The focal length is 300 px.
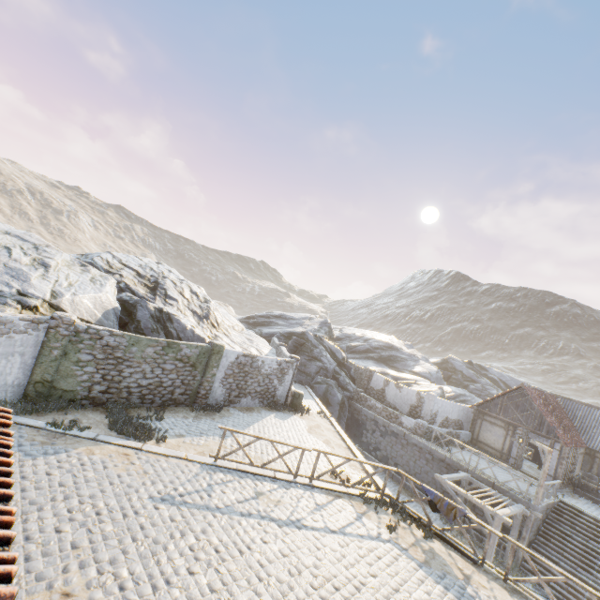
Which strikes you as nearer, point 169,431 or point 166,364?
point 169,431

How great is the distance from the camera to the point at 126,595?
5.30m

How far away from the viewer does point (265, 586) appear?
632 centimetres

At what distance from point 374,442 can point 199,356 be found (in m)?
16.6

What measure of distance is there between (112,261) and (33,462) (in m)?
15.8

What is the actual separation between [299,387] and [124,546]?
2000 centimetres

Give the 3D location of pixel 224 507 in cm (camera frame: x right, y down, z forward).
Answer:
(-208, 573, 828)

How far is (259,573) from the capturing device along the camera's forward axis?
658 centimetres

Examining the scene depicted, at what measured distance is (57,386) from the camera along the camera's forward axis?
35.0 feet

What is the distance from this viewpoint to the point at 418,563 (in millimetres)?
8469

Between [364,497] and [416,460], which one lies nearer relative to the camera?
[364,497]

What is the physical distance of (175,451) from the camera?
10164 millimetres

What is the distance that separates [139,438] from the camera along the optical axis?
10.3 metres

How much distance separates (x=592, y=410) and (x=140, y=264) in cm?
3761

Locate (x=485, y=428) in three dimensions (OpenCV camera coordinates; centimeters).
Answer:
(1453, 1012, 2355)

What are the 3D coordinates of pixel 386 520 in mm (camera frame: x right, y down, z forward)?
(2915, 7423, 10086)

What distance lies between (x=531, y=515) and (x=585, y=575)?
2944 millimetres

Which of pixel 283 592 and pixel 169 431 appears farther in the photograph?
pixel 169 431

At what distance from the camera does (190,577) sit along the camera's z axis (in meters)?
5.99

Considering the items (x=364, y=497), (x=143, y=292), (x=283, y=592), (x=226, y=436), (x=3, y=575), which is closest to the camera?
(x=3, y=575)

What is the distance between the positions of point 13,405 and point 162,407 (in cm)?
504

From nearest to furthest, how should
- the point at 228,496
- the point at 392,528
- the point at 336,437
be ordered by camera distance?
the point at 228,496 → the point at 392,528 → the point at 336,437

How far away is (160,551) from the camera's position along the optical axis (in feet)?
20.9
